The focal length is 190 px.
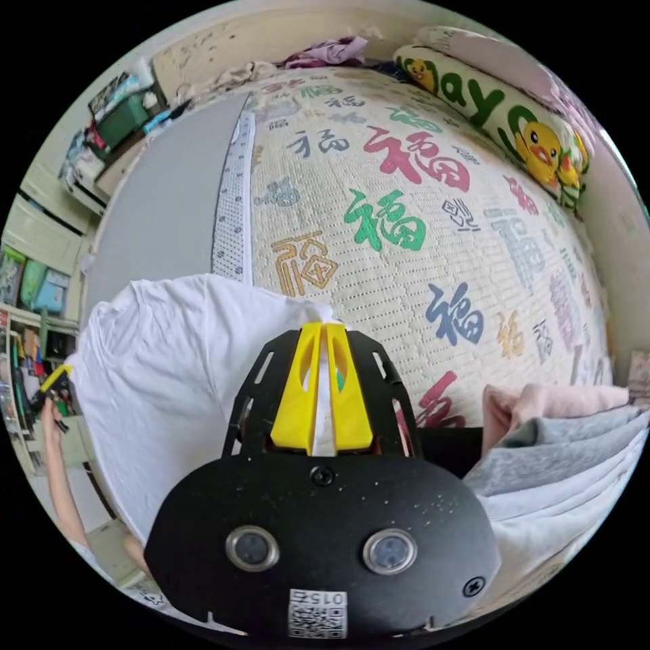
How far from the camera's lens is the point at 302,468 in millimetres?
46

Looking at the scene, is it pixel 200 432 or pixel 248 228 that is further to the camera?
pixel 248 228

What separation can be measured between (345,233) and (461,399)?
11.33 inches

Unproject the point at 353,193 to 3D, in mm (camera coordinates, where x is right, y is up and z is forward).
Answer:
(43, 218, 262)

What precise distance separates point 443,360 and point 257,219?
1.154 feet

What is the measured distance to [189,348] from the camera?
23.5cm

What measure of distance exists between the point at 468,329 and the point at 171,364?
17.37 inches

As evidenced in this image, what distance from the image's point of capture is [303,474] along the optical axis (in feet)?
0.146

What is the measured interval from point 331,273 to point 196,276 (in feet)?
0.687

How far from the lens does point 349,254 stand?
249 millimetres

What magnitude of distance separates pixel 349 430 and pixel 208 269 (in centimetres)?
29.7

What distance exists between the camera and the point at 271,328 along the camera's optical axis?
0.244 m

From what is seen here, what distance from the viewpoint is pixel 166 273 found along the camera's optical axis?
254 mm

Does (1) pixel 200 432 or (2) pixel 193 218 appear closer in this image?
(1) pixel 200 432

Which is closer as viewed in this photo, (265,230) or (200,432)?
(200,432)

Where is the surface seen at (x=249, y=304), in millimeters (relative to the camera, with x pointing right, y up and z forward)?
(-105, 34, 247)

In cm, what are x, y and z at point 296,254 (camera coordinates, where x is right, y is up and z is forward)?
(-4.2, 10.5, 25.6)

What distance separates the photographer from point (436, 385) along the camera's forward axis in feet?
0.726

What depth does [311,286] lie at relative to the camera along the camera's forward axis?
249mm

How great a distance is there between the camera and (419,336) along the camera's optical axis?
0.753 feet

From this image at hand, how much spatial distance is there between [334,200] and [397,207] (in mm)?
102
